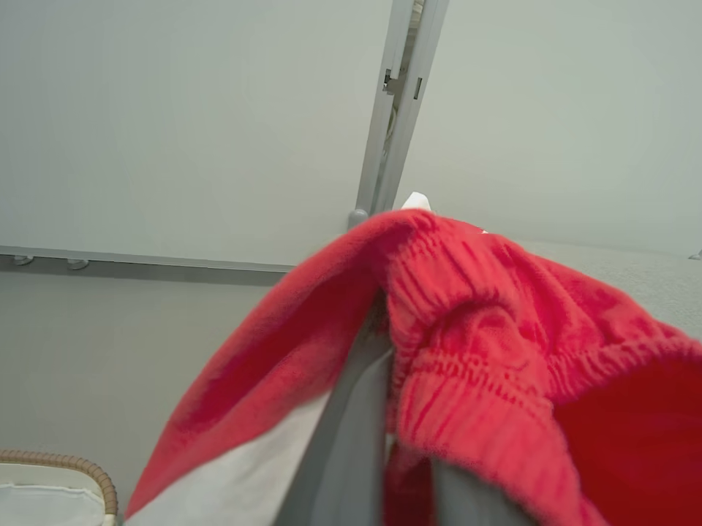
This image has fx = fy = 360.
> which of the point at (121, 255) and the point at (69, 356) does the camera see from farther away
the point at (121, 255)
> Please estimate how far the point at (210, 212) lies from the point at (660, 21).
about 85.8 centimeters
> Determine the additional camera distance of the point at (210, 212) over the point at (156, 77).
about 14.0 centimeters
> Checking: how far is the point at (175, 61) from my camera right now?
about 54.2 centimeters
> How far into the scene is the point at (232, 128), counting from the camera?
about 60.4 centimeters
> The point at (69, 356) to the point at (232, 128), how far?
about 43.9 centimeters
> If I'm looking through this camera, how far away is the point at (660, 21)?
about 52.7 centimeters
